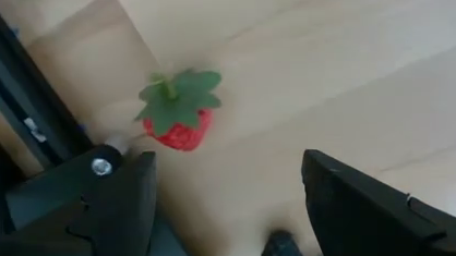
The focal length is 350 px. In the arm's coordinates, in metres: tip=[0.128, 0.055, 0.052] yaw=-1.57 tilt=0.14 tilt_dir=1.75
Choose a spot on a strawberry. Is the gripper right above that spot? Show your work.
Strawberry: at (179, 113)
Spot straight below the gripper: (228, 97)
Offset right in the image ≈ -0.020 m
Offset up in the image ≈ -0.003 m
Image right, in the arm's axes = (cos(yaw), sin(yaw)) = (cos(-1.57), sin(-1.57)) = (0.001, -1.000)
Image up, in the arm's axes = (-sin(yaw), cos(yaw)) = (1.000, 0.001)
Move = offset right × image right + offset up × image up = -0.020 × (0.001, -1.000) + (-0.003) × (1.000, 0.001) = (-0.003, 0.020) m
New position = tip + move = (0.128, 0.055) + (-0.003, 0.020) = (0.125, 0.075) m
Length of the move = √((-0.003)² + 0.020²) = 0.02022 m
Lined up (within 0.02 m)? 0.02022 ≥ 0.02, so no
